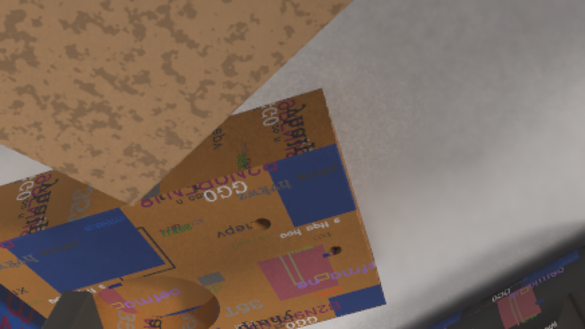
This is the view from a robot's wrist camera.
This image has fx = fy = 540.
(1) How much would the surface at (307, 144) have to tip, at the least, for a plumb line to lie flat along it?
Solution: 1°
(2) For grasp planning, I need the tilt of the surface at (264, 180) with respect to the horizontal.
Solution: 0°
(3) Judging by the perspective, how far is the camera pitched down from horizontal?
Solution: 47°
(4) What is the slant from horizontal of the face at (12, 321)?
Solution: 90°
